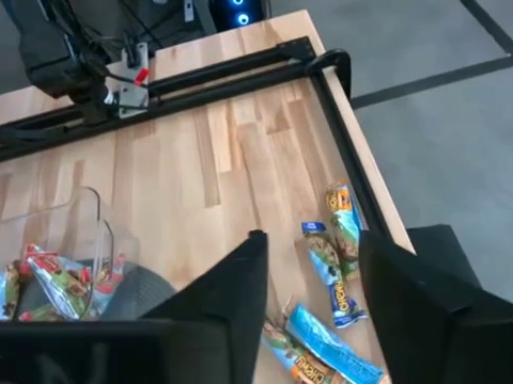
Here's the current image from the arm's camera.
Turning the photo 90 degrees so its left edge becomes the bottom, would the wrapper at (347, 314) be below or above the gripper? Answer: above
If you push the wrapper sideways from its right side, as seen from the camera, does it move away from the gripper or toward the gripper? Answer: toward the gripper
